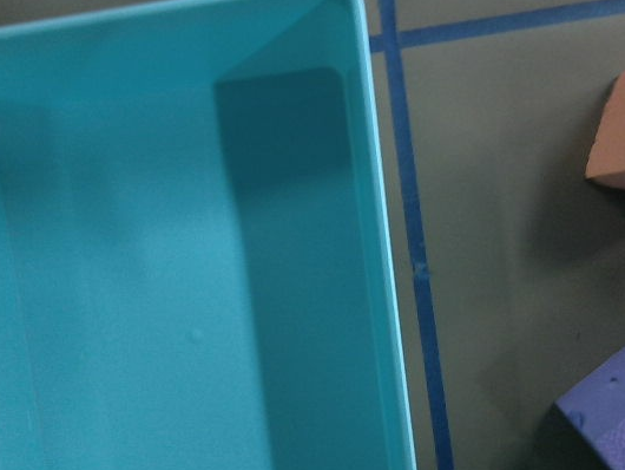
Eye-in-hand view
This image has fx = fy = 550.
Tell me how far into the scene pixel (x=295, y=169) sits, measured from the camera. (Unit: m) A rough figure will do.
about 0.33 m
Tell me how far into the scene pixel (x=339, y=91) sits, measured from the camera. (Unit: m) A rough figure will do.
about 0.33 m
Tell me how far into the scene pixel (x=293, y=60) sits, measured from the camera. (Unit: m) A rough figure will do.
about 0.31 m
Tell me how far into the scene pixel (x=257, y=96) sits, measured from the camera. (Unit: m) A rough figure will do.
about 0.33 m
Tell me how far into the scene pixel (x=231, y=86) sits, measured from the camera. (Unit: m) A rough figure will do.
about 0.33 m
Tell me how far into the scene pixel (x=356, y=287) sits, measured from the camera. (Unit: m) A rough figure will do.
about 0.33 m
